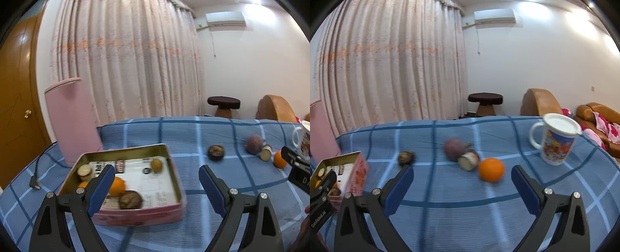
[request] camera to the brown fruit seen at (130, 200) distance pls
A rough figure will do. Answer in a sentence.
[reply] In camera coordinates, the brown fruit seen at (130, 200) has a depth of 15 centimetres.
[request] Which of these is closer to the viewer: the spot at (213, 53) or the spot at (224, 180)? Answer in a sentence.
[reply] When the spot at (213, 53) and the spot at (224, 180) are compared by distance to the camera, the closer is the spot at (224, 180).
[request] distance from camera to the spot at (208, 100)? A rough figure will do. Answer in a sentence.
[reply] The spot at (208, 100) has a depth from the camera of 185 centimetres.
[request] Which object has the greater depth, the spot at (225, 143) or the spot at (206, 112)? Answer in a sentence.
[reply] Of the spot at (225, 143) and the spot at (206, 112), the one sitting further away is the spot at (206, 112).
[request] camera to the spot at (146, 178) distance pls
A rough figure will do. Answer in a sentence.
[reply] From the viewpoint of this photo, the spot at (146, 178) is 22 centimetres away.
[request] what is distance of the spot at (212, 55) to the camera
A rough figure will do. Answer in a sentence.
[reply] Seen from the camera, the spot at (212, 55) lies at a depth of 185 centimetres.
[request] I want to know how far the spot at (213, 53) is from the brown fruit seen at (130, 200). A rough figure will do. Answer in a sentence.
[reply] The direct distance between the spot at (213, 53) and the brown fruit seen at (130, 200) works out to 268 centimetres.
